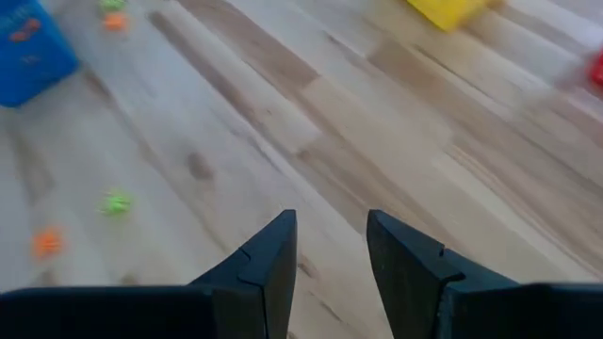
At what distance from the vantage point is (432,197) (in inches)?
9.96

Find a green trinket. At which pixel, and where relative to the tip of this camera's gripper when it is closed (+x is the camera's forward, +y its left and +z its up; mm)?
(117, 201), offset (178, 191, -12)

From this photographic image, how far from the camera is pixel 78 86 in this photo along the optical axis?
0.351 meters

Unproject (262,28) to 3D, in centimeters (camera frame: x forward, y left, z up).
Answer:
(34.7, 5.2, 16.1)

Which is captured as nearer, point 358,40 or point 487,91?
point 487,91

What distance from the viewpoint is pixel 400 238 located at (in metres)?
0.081

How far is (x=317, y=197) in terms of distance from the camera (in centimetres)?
26.6

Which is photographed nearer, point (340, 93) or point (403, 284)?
point (403, 284)

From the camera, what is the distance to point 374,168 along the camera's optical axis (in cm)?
26.9

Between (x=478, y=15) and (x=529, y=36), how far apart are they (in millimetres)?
54

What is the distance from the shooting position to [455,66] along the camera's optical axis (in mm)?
297

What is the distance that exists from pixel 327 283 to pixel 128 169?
0.221 m

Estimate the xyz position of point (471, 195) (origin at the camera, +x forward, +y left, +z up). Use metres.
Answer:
(0.250, -0.134, -0.021)

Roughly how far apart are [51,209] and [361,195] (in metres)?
0.297

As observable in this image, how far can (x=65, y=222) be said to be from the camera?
28.7 cm

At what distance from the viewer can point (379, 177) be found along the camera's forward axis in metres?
0.265

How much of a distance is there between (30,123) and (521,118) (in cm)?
50.4
